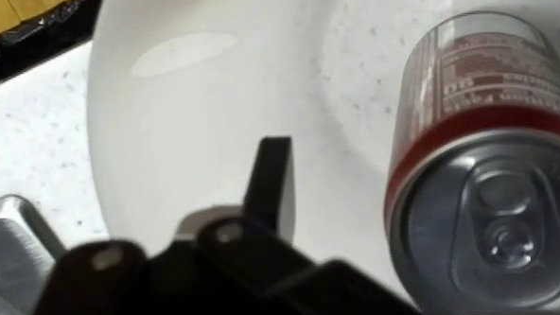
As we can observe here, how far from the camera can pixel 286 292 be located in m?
0.09

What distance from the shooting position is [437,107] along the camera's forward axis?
16.3 cm

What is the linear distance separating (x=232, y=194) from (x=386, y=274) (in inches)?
2.87

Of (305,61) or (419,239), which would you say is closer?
(419,239)

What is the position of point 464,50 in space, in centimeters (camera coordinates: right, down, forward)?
(5.3, -3.0, 19.1)

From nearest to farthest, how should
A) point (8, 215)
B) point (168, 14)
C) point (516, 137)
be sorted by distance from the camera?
point (516, 137) < point (168, 14) < point (8, 215)

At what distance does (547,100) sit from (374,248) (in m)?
0.14

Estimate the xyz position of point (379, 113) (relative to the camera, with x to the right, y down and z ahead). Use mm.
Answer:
(38, -16, 259)

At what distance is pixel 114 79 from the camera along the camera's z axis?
0.19 meters

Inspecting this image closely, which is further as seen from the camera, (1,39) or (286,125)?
(1,39)

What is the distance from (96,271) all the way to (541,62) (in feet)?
0.42

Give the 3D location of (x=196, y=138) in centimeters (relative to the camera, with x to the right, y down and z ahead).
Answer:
(-2.8, -0.7, 23.5)

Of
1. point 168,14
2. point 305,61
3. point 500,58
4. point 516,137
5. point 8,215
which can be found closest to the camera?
point 516,137

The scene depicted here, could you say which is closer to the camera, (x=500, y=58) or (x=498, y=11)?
(x=500, y=58)

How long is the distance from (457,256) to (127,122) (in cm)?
9.8

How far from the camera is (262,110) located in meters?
0.26

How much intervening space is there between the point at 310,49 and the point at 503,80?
0.10 m

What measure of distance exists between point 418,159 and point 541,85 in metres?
0.04

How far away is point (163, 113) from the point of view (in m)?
0.22

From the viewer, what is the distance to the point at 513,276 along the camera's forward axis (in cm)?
15.5

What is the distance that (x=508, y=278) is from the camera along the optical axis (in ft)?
0.51

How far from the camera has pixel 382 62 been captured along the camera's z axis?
0.25 metres

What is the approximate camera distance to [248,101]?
0.26 metres
